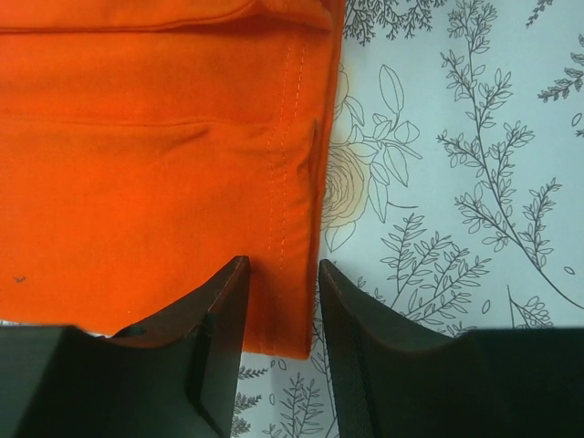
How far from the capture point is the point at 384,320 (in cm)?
8.2

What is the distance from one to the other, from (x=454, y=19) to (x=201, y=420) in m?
0.163

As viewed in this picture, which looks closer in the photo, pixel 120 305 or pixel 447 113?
pixel 447 113

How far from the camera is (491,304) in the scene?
14.3 centimetres

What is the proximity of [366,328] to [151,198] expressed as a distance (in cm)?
11.9

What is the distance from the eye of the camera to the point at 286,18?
14.3 cm

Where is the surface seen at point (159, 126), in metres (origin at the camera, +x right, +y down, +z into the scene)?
(-0.056, -0.042, 0.158)

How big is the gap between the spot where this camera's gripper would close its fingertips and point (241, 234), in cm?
2.2

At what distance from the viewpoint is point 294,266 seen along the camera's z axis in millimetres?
150

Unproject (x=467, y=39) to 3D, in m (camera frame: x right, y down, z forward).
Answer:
(0.072, -0.072, 0.140)

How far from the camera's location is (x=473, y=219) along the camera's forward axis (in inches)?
5.62

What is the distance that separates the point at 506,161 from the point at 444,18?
0.062m

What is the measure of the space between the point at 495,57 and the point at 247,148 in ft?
0.343

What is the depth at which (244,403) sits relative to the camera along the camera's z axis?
0.162 metres

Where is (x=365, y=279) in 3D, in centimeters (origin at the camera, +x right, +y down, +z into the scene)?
(3.4, 2.4, 15.1)

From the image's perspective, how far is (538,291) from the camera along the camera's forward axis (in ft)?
0.459

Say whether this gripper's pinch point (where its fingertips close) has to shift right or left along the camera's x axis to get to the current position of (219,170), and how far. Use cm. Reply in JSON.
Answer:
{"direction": "left", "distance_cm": 2.7}

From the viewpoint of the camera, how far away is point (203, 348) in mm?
74

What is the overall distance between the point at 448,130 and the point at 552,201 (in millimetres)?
48

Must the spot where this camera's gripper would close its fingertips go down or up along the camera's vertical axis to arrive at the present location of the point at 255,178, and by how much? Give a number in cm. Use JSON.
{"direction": "up", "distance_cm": 3.7}

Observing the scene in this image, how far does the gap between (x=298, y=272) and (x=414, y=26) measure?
110mm

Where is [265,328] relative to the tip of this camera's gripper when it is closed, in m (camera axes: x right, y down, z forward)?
(-0.007, 0.028, 0.005)

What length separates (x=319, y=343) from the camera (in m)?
0.155
